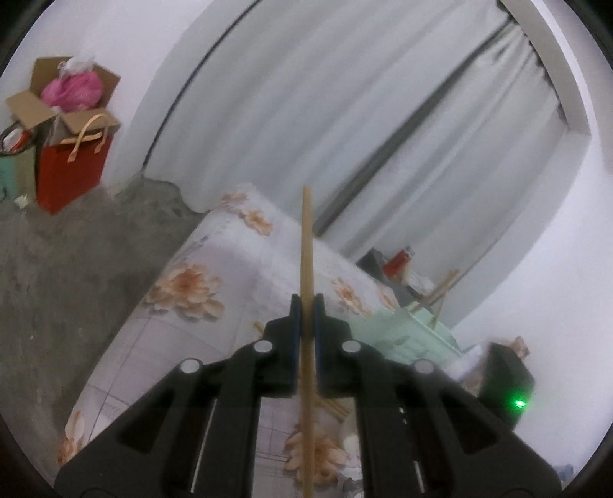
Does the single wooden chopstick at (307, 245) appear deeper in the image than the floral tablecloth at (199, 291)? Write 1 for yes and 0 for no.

0

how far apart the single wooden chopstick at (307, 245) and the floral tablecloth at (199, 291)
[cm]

About 17.9 cm apart.

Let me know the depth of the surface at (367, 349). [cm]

7.5 cm, roughly.

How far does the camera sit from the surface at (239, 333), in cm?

Close to 25.4 cm.

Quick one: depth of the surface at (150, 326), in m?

Around 0.184 m.

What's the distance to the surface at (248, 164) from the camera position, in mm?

That's 1070 mm.

